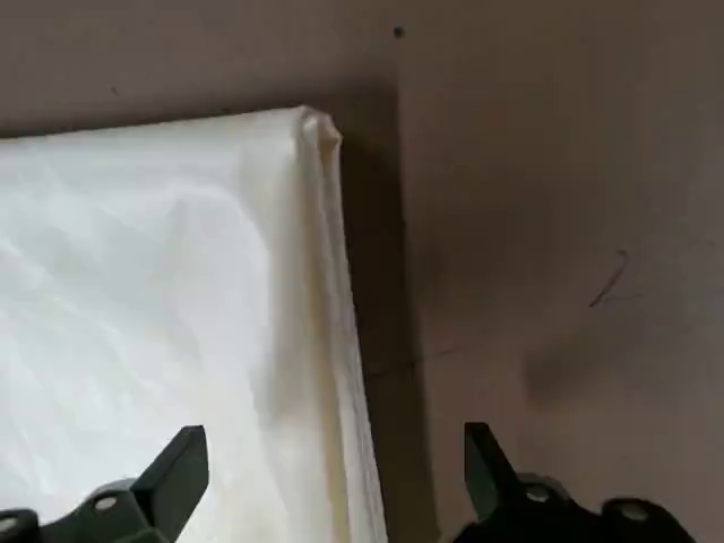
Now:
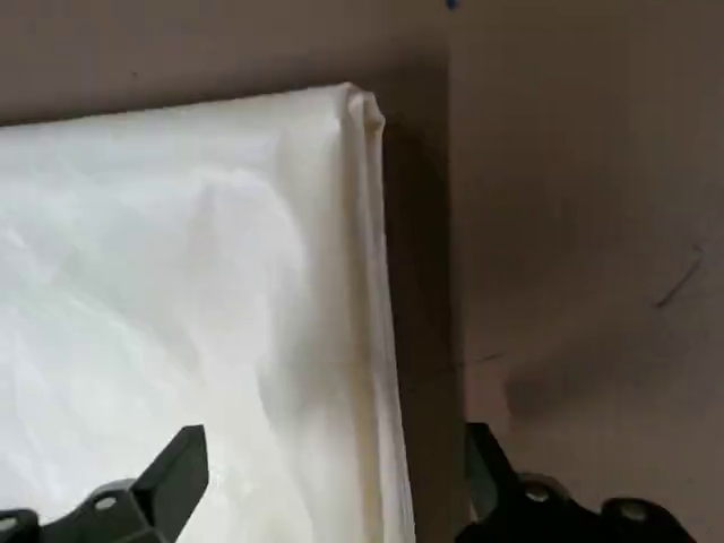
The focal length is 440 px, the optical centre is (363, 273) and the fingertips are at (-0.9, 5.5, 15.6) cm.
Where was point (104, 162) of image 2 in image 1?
[87, 175]
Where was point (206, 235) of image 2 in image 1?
[182, 243]
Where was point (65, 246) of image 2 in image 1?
[56, 253]
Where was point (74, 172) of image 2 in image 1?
[59, 184]
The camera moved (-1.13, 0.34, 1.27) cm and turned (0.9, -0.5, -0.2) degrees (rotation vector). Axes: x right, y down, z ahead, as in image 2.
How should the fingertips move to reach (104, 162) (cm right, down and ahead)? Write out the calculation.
Match in image 1: (87, 175)
Lens distortion: small
With the camera's turn undone = (87, 175) rotated by (-0.9, 0.5, 0.2) degrees = (94, 182)
Parallax in y = 182 − 162 = 20 px
Pixels from centre = 182 − 273 = -91 px
Depth = (focal length × move down − pixels from centre × move ahead) / parallax = (440 × 0.34 − (-91) × 1.27) / 20 = (149.6 − (-115.57)) / 20 = 265.17 / 20 = 13.3 cm
Right of the camera = (x − centre x) × depth / focal length = (104 − 363) × 13.3 / 440 = -7.8 cm
Down from the camera = (y − centre y) × depth / focal length = (162 − 273) × 13.3 / 440 = -3.4 cm
Offset = (right, down, depth) − fingertips = (-7.8, -3.4, 13.3) − (-0.9, 5.5, 15.6) = (-6.9, -8.9, -2.3) cm
If I closed now, would that point be between the fingertips? no
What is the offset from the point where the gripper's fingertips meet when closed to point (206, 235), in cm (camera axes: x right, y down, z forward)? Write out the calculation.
Match in image 1: (182, 243)
Lens distortion: small
With the camera's turn undone = (182, 243) rotated by (-0.9, 0.5, 0.2) degrees = (187, 249)
Parallax in x = 187 − 206 = -19 px
Pixels from centre = 187 − 363 = -176 px
Depth = (focal length × move right − pixels from centre × move ahead) / parallax = (440 × (-1.13) − (-176) × 1.27) / (-19) = (-497.2 − (-223.52)) / (-19) = -273.68 / (-19) = 14.4 cm
Right of the camera = (x − centre x) × depth / focal length = (206 − 363) × 14.4 / 440 = -5.1 cm
Down from the camera = (y − centre y) × depth / focal length = (235 − 273) × 14.4 / 440 = -1.2 cm
Offset = (right, down, depth) − fingertips = (-5.1, -1.2, 14.4) − (-0.9, 5.5, 15.6) = (-4.2, -6.7, -1.2) cm
If I closed now, would that point be between the fingertips? no
